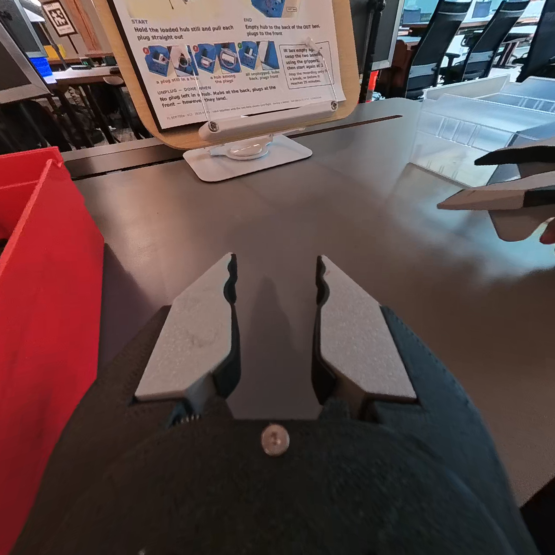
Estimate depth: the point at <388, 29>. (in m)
About 0.756 metres.
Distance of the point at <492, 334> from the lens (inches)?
About 7.5 inches.
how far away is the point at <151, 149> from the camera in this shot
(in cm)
About 50.6 centimetres.
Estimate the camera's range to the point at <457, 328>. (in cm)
About 19.6 centimetres.
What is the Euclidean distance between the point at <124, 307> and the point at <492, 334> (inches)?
About 12.8 inches.
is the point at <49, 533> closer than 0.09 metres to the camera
Yes.
